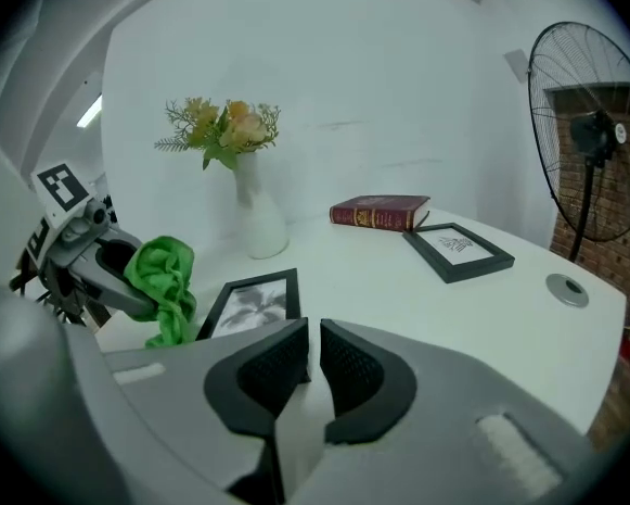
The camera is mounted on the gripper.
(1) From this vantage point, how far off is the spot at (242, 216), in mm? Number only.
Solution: 282
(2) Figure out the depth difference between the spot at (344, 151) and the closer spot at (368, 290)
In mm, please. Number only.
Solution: 268
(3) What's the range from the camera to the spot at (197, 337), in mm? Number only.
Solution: 151
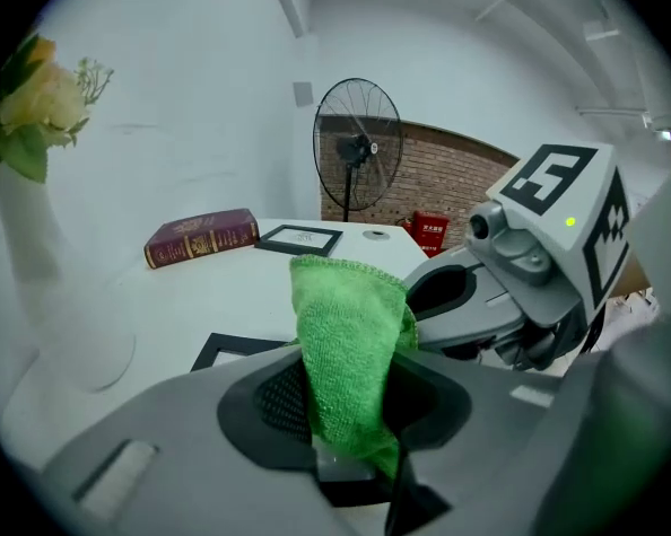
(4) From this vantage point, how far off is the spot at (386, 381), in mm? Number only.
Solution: 70
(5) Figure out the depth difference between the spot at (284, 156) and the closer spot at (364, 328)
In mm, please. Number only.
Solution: 978
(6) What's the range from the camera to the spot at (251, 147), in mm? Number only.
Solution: 638
